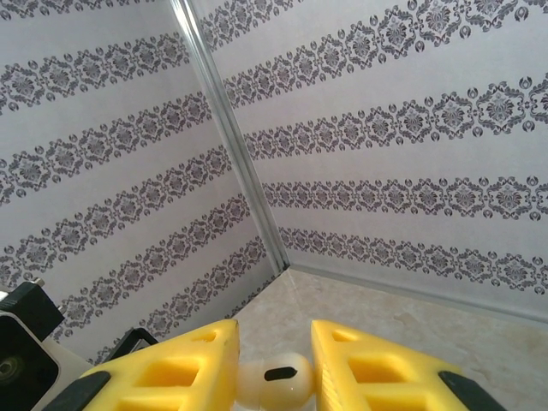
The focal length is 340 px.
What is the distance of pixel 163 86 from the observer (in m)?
0.740

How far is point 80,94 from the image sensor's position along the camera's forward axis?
0.631m

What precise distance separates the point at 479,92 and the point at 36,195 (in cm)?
73.0

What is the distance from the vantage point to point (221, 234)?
2.822ft

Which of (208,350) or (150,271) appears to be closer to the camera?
(208,350)

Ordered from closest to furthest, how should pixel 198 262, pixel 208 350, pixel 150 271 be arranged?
pixel 208 350
pixel 150 271
pixel 198 262

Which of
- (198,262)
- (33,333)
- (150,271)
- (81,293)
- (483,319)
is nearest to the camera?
(33,333)

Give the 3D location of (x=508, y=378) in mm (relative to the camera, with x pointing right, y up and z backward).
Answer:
(324, -235, -461)

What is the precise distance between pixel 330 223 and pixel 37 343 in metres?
0.697

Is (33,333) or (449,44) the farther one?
(449,44)

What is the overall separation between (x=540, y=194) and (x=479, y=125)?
0.127 meters

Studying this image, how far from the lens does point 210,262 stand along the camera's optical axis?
84.3 centimetres

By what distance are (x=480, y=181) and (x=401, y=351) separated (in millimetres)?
529

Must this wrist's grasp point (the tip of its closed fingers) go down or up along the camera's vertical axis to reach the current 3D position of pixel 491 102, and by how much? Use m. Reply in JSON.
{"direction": "up", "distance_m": 0.180}

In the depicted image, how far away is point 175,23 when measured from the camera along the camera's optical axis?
0.748m

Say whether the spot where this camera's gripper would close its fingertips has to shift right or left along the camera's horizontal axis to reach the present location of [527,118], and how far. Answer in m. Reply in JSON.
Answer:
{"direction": "right", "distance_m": 0.328}

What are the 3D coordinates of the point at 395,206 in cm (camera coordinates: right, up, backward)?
(23.0, 0.4, -63.9)

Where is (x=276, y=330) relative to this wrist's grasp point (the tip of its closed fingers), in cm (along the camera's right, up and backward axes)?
(0.3, -22.3, -61.9)

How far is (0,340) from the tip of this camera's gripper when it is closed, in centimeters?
9.6

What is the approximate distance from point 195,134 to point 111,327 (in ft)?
1.513

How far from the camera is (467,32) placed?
1.415ft

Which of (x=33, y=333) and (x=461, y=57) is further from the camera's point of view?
(x=461, y=57)

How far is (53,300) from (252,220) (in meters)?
0.484

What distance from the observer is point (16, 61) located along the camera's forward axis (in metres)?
0.564

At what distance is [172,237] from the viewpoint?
2.537 ft

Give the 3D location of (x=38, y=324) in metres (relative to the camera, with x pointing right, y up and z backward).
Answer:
(-0.094, -0.046, -0.133)

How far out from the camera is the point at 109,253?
2.239 ft
